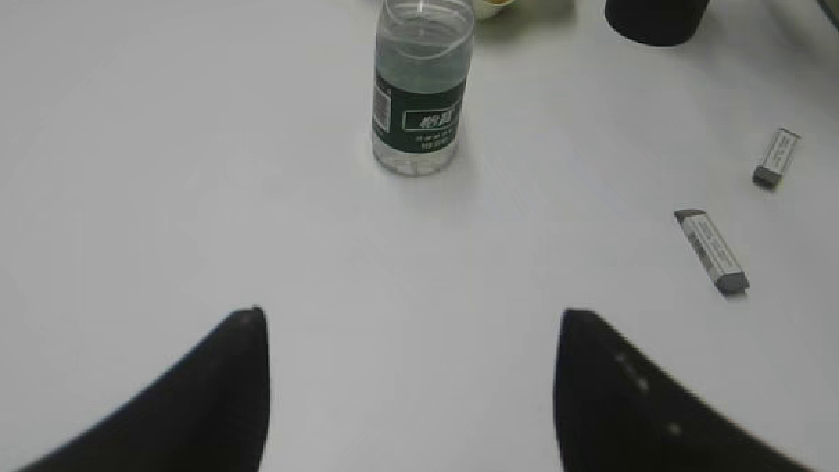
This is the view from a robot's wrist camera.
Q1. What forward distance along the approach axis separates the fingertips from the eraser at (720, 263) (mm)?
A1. Looks like 272 mm.

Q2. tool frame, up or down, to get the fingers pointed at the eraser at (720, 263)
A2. Move down.

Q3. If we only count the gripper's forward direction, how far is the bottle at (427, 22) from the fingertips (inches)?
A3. About 11.1 in.

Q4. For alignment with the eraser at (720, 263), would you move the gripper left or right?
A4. The eraser at (720, 263)? right.

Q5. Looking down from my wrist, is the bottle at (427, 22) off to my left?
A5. nope

